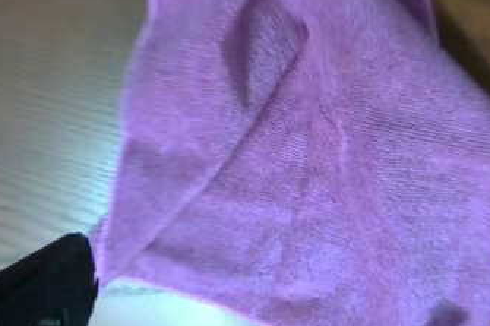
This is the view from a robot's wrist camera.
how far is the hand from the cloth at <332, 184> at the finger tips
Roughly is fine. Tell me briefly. From the end effector fingertips to the cloth at <332, 184> it is 6 in.
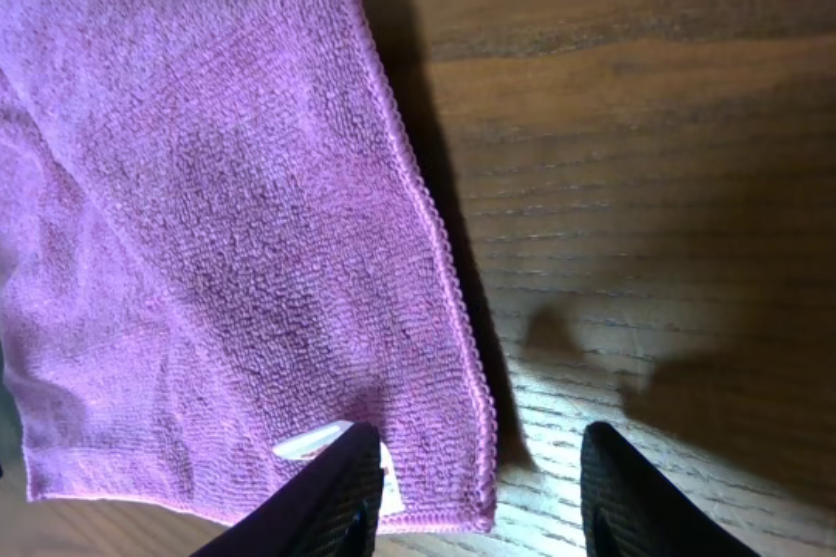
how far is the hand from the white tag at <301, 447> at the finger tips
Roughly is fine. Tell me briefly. From the end effector fingertips to the white tag at <301, 447> it is 2 in.
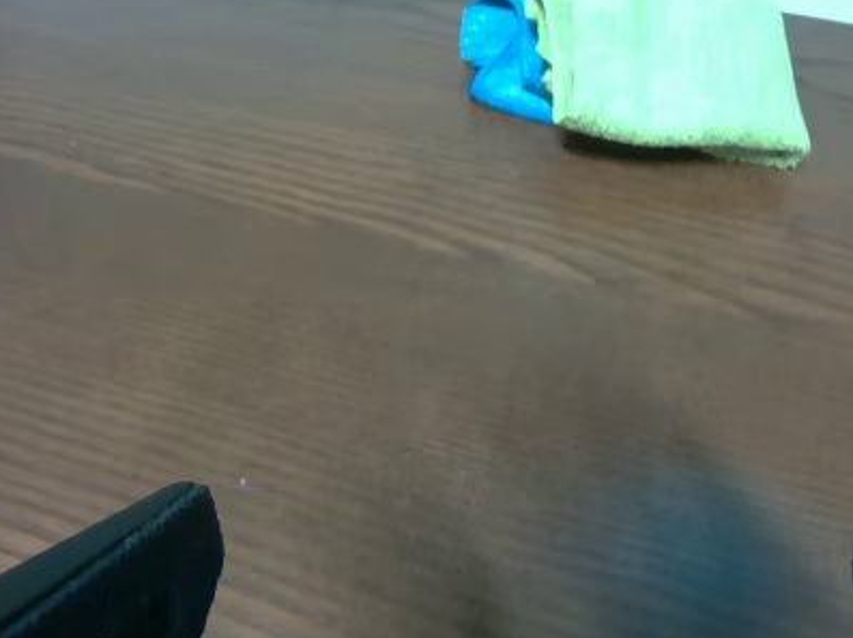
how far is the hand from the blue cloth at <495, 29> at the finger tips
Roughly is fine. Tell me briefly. From the end effector fingertips to the blue cloth at <495, 29> it is 15 in.
